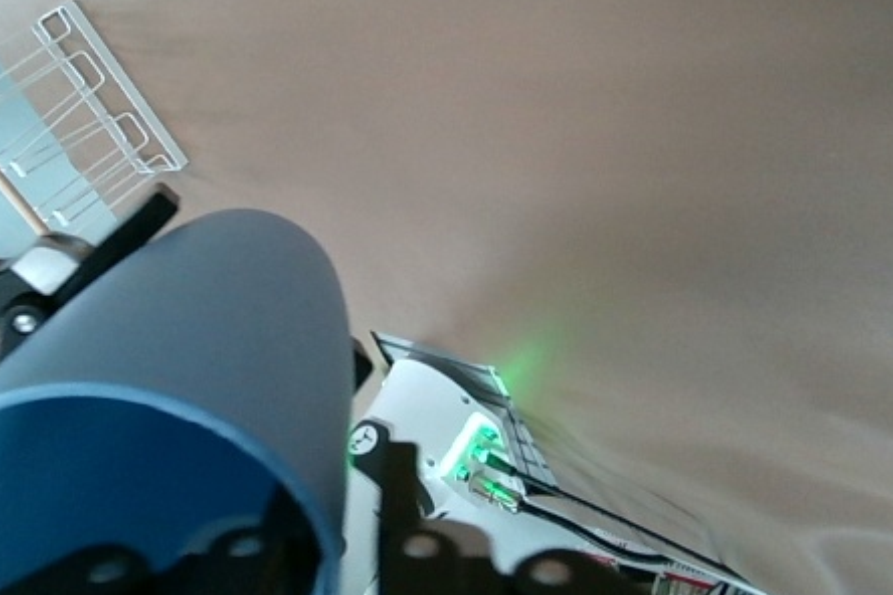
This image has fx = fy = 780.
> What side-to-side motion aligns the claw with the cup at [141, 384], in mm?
28 mm to the left, more or less.
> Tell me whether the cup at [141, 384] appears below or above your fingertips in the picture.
In the picture, the cup at [141, 384] is above the fingertips.
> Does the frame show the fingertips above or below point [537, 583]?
The fingertips appear above point [537, 583] in the frame.
